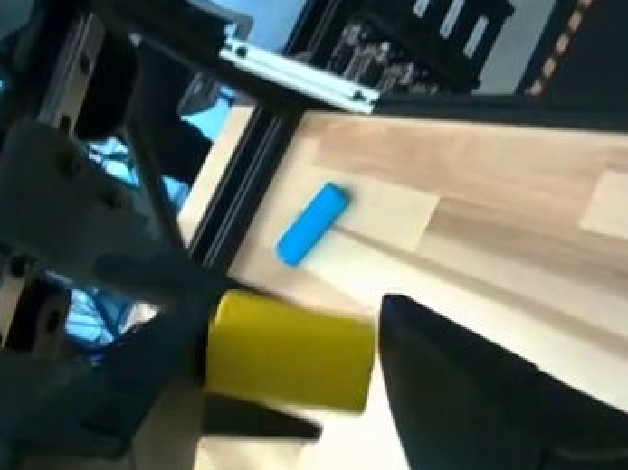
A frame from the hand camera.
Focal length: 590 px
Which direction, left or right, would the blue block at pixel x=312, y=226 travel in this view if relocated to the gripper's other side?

Left.

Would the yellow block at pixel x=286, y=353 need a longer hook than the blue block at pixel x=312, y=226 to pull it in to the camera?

No.

